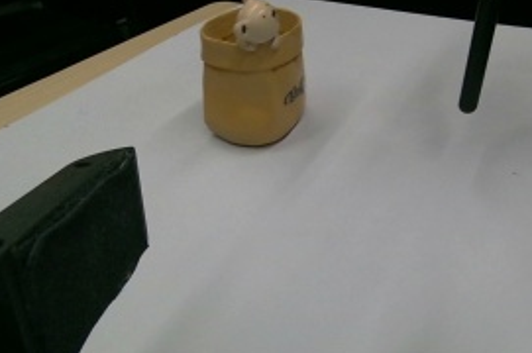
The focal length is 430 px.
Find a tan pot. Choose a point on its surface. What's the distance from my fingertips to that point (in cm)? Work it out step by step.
Where the fingertips would meet: pixel (360, 168), depth ≈ 11.2 cm
Tan pot: pixel (254, 79), depth ≈ 28.4 cm
Ahead = object depth - fingertip depth = 28.4 - 11.2 = 17.2 cm
Right of the fingertips ≈ -5.5 cm
Down from the fingertips ≈ -5.6 cm
Distance = sqrt(ahead^2 + right^2 + down^2) = sqrt(17.2^2 + (-5.5)^2 + (-5.6)^2) = 18.9 cm
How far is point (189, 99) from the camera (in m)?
0.376
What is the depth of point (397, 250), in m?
0.236
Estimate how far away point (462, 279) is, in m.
0.220
